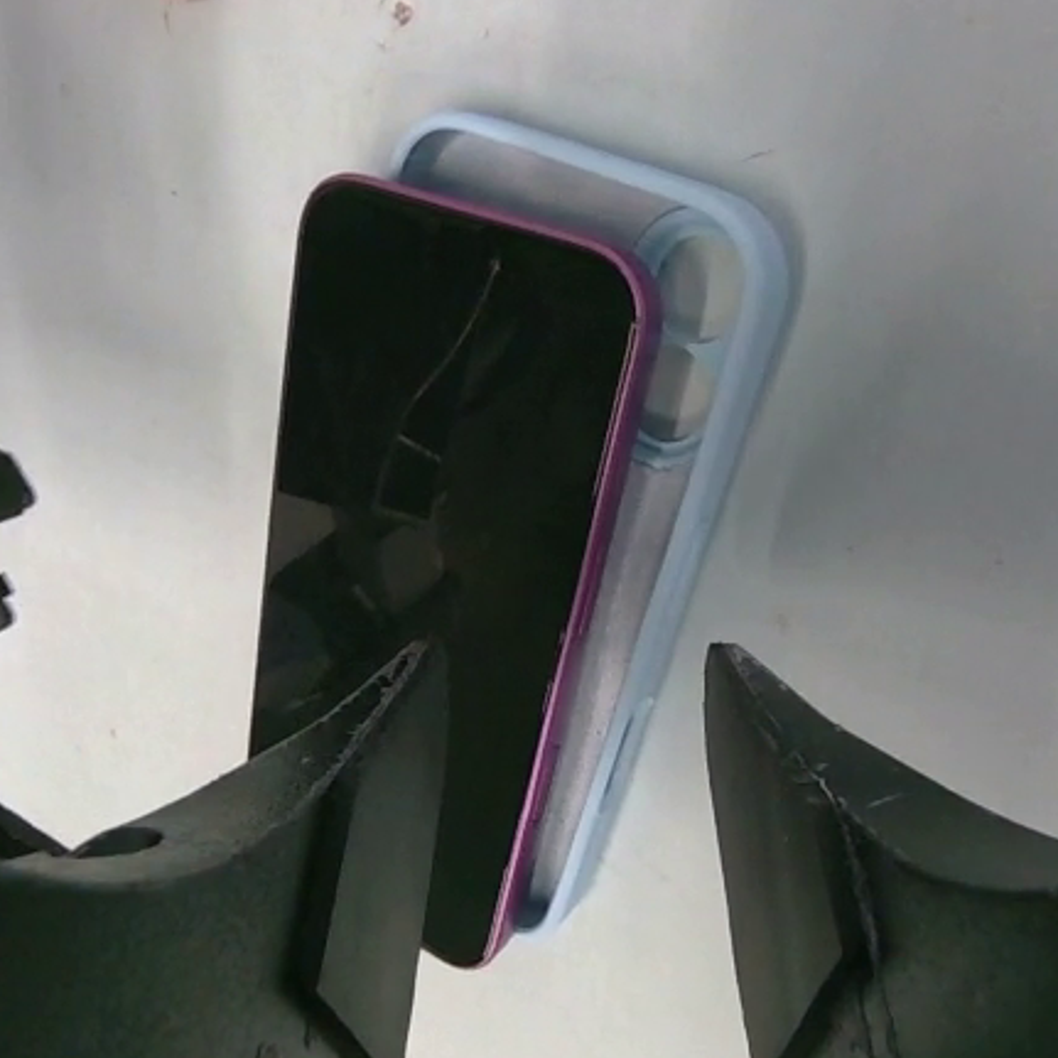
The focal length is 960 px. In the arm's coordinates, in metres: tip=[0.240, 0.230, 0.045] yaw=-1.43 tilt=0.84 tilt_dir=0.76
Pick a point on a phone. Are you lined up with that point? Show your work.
Phone: pixel (438, 570)
Spot straight below the gripper: (662, 613)
Offset right in the picture ≈ -0.039 m
Offset up in the picture ≈ 0.007 m
Picture right, in the arm's axes = (cos(yaw), sin(yaw)) = (cos(-1.43), sin(-1.43)) = (0.140, -0.990)
Picture up, in the arm's axes = (-sin(yaw), cos(yaw)) = (0.990, 0.140)
Move = offset right * picture right + offset up * picture up = -0.039 * (0.140, -0.990) + 0.007 * (0.990, 0.140) = (0.001, 0.040) m
Goal = tip + move = (0.240, 0.230) + (0.001, 0.040) = (0.241, 0.270) m
Distance to move = sqrt(0.001^2 + 0.040^2) = 0.040 m
Lined up (within 0.02 m)? 0.040 >= 0.02, so no
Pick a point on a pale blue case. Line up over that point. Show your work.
Pale blue case: pixel (715, 374)
Spot straight below the gripper: (662, 613)
Offset right in the picture ≈ 0.010 m
Offset up in the picture ≈ 0.043 m
Picture right, in the arm's axes = (cos(yaw), sin(yaw)) = (cos(-1.43), sin(-1.43)) = (0.140, -0.990)
Picture up, in the arm's axes = (-sin(yaw), cos(yaw)) = (0.990, 0.140)
Move = offset right * picture right + offset up * picture up = 0.010 * (0.140, -0.990) + 0.043 * (0.990, 0.140) = (0.044, -0.004) m
Goal = tip + move = (0.240, 0.230) + (0.044, -0.004) = (0.284, 0.226) m
Distance to move = sqrt(0.044^2 + (-0.004)^2) = 0.044 m
Lined up already (within 0.02 m)? 0.044 >= 0.02, so no
